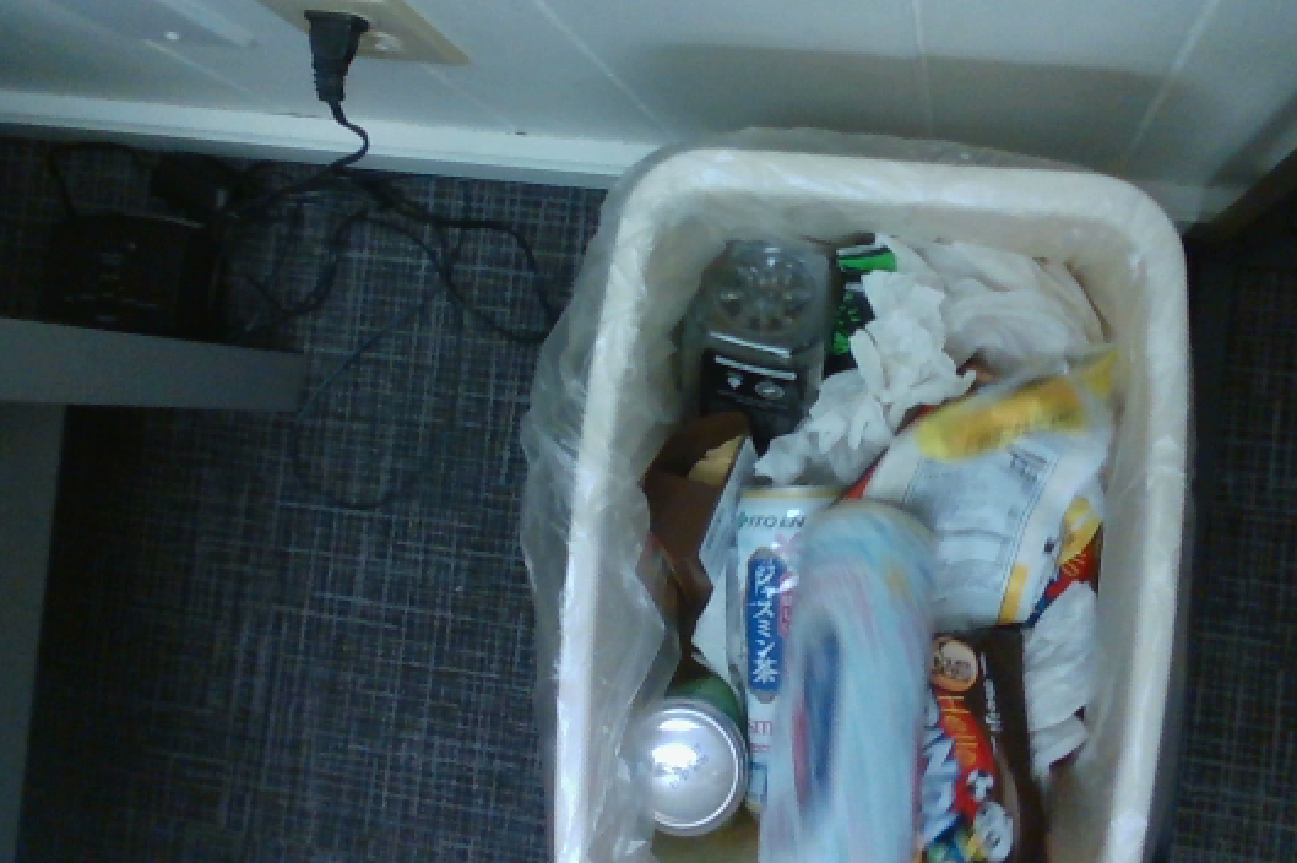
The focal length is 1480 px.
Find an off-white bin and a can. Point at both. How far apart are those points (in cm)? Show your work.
Off-white bin: pixel (903, 167), depth ~ 64.8 cm
Can: pixel (697, 771), depth ~ 69.3 cm
Difference in the image plane ~ 29.0 cm
Depth difference = 69.3 - 64.8 = 4.5 cm
Total distance = sqrt(difference in the image plane**2 + depth difference**2) = sqrt(29.0**2 + 4.5**2) = 29.3 cm
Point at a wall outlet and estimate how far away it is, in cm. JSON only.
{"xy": [418, 38], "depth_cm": 76.3}
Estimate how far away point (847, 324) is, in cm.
71.4
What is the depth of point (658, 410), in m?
0.709
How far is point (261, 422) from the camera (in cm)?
109.3
